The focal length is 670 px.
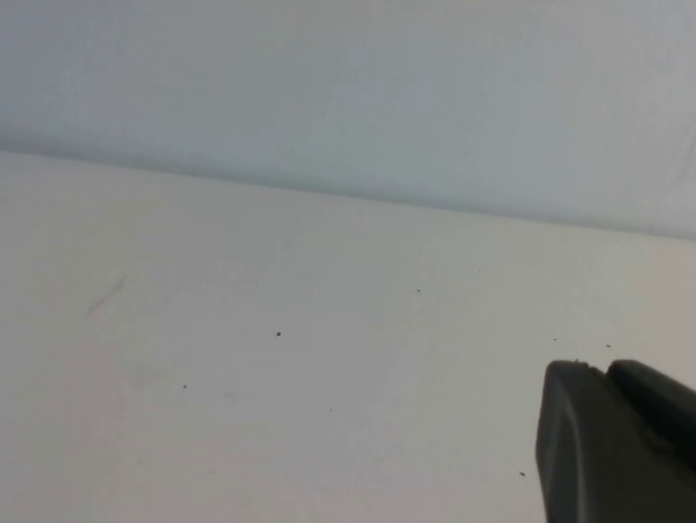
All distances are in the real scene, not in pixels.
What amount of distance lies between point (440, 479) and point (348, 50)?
0.47 metres

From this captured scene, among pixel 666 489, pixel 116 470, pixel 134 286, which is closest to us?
pixel 666 489

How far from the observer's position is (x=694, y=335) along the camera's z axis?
1.829 ft

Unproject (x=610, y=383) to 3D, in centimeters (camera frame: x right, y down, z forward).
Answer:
(4.0, 1.8, 10.2)

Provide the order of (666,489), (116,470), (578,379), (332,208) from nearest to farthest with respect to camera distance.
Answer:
1. (666,489)
2. (578,379)
3. (116,470)
4. (332,208)

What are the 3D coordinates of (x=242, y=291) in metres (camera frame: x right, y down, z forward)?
(-0.090, 0.026, 0.570)

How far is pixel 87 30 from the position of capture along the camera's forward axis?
0.72m

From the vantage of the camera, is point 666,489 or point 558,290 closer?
point 666,489

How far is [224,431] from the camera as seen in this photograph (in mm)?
409

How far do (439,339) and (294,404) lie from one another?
14.3 cm

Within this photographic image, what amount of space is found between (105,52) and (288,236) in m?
0.29

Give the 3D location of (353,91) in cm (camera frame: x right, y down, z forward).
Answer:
(0.6, -18.3, 72.2)

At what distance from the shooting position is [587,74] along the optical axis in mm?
687

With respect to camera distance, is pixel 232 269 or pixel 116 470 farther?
pixel 232 269

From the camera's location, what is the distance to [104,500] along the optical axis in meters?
0.35

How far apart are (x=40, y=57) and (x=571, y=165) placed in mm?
593

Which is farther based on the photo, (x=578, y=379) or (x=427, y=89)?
(x=427, y=89)

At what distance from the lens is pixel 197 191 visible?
2.534 ft

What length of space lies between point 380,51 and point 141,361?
0.41 meters

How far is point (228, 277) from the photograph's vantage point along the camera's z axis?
592 millimetres

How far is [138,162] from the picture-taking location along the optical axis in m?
0.79

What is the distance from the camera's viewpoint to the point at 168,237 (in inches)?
25.73

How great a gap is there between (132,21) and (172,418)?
47.3 centimetres
